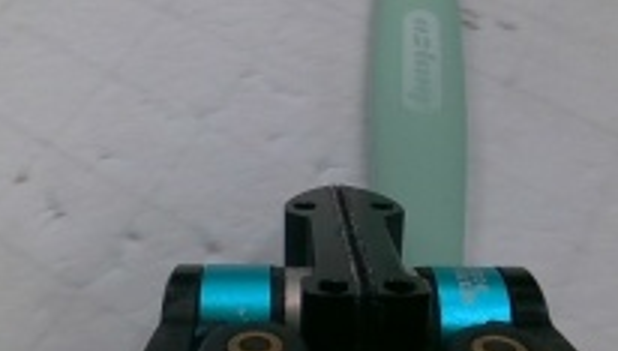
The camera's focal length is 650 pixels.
### Judging by depth only, is pixel (196, 187) nearer to the viewer than pixel (547, 16)?
Yes.

### Judging by depth only, is pixel (358, 340) nearer to the viewer than pixel (223, 76)?
Yes.

### Judging by depth only, is pixel (292, 223) nearer to the viewer than pixel (76, 43)?
Yes.

### What's the depth of pixel (490, 55) in this frame? Answer in cm.
Approx. 13.9 cm.

### How much distance lies between pixel (547, 16) and pixel (358, 340), point to point? Answer in cm.
Approx. 9.8 cm.

